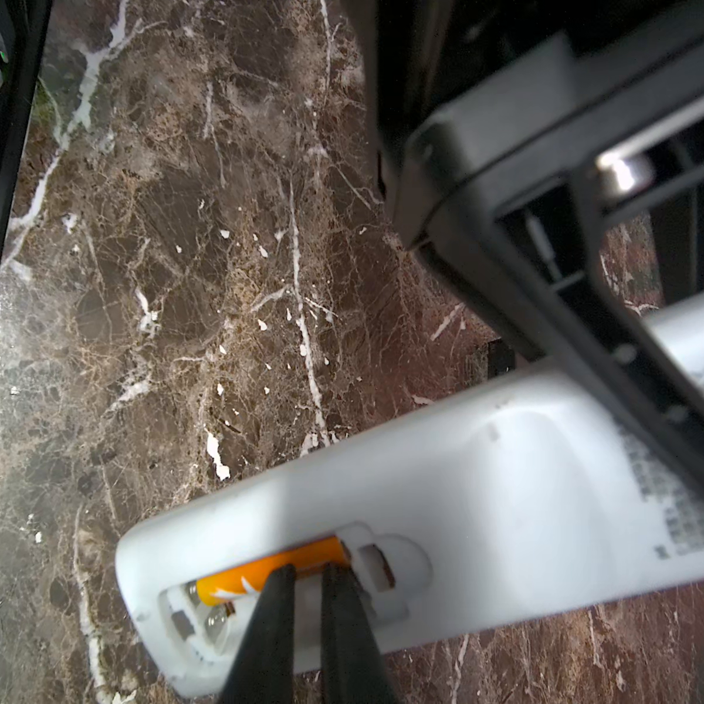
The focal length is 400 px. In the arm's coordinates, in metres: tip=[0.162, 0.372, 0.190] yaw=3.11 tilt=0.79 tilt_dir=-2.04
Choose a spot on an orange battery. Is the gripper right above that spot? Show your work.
Orange battery: pixel (240, 580)
Going straight down, the gripper lands at: (300, 590)
Error right in the image ≈ -0.013 m
Error up in the image ≈ 0.001 m
Image right, in the arm's axes = (cos(yaw), sin(yaw)) = (cos(3.11), sin(3.11)) = (-1.000, 0.032)
Image up, in the arm's axes = (-sin(yaw), cos(yaw)) = (-0.032, -1.000)
Move = error right * image right + error up * image up = -0.013 * (-1.000, 0.032) + 0.001 * (-0.032, -1.000) = (0.013, -0.001) m
Target = tip + move = (0.162, 0.372) + (0.013, -0.001) = (0.175, 0.371) m
Distance to move = sqrt(0.013^2 + (-0.001)^2) = 0.013 m
Lined up (within 0.02 m)? 0.013 < 0.02, so yes
